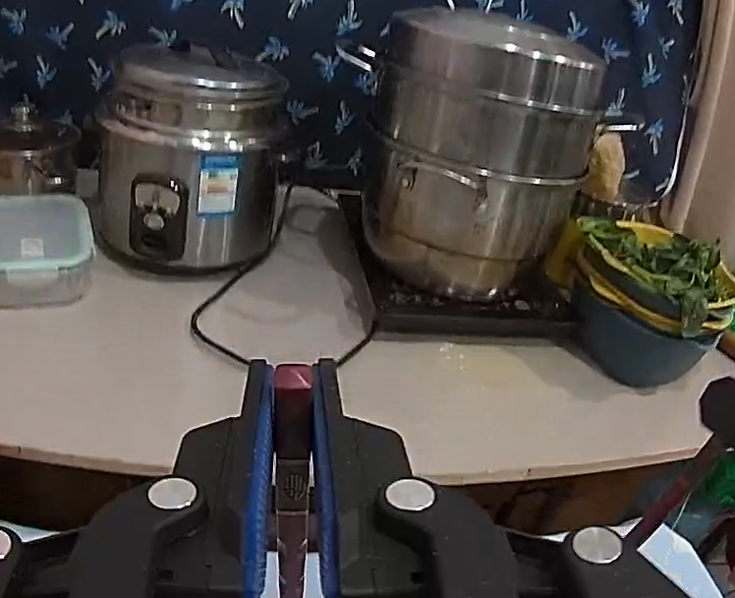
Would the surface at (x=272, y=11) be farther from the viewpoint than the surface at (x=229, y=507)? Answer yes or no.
yes

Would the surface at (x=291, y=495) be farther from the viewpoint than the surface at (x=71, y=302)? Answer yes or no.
no

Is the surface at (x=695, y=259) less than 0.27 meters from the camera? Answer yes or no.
no

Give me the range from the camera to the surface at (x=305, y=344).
about 0.676 meters

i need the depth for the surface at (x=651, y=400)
about 0.702 meters

